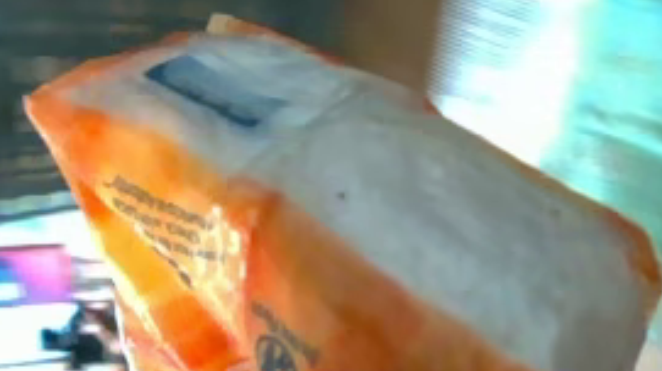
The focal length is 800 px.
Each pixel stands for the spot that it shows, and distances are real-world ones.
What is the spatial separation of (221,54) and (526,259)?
2.07 inches

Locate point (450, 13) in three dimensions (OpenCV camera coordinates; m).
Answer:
(0.064, -0.091, 0.430)

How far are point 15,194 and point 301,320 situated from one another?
0.545 meters

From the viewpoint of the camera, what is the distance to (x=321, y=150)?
0.093 meters

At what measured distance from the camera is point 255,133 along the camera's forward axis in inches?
3.74

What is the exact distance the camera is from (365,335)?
7.5cm

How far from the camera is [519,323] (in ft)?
0.248

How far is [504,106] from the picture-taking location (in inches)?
12.12

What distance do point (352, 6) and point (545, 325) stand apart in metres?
0.516

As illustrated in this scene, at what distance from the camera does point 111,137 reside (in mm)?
97

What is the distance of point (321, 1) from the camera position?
23.77 inches

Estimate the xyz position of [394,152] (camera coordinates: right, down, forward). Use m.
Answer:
(0.008, -0.004, 0.094)

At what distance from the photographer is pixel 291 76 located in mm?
107

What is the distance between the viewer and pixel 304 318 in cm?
7.7

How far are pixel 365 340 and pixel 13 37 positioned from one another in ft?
1.652

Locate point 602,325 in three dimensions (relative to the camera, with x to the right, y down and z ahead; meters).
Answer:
(0.028, 0.015, 0.080)

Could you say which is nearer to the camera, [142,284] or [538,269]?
[538,269]

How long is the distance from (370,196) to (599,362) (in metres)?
0.030
